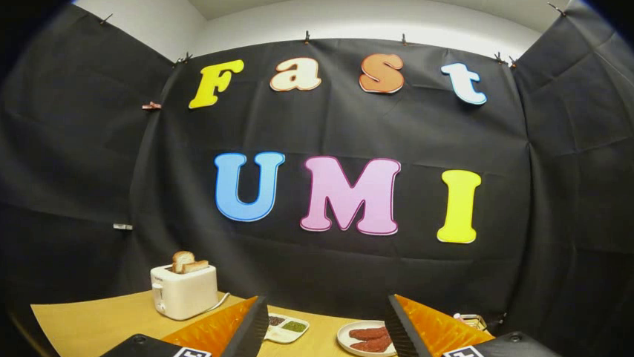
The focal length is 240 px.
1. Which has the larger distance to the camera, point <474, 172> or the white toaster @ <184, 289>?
point <474, 172>
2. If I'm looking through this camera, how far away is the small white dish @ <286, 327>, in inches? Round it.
approximately 21 in
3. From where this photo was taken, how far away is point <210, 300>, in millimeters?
approximately 623 mm
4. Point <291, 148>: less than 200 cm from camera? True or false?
true
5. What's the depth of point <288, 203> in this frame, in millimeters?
approximately 876 mm
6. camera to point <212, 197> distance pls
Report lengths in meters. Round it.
approximately 0.96 m
